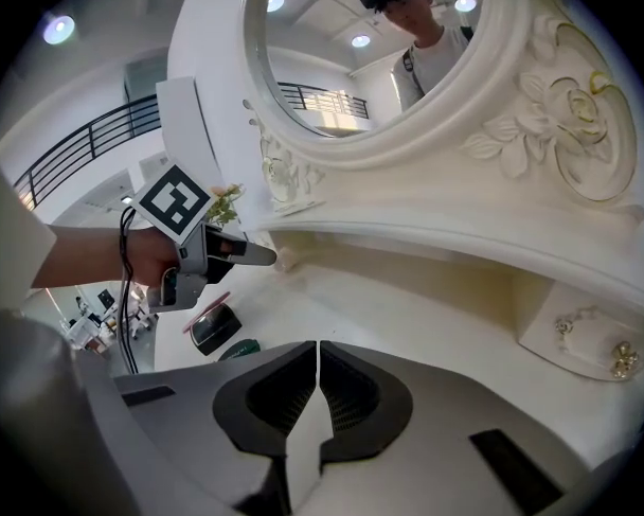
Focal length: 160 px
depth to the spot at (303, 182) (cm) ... 33.5
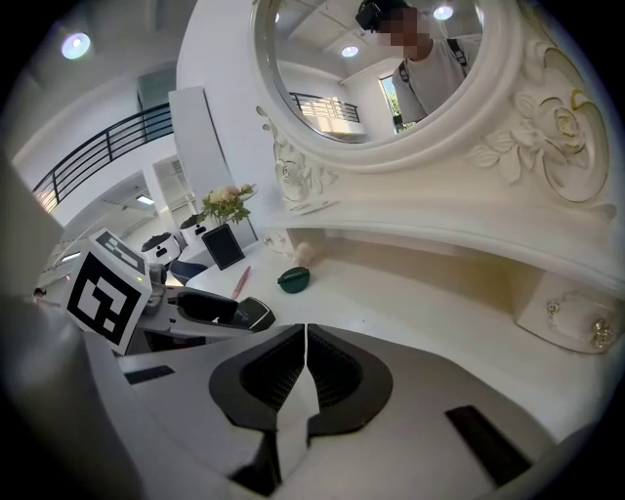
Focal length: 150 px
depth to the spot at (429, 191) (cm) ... 17.2
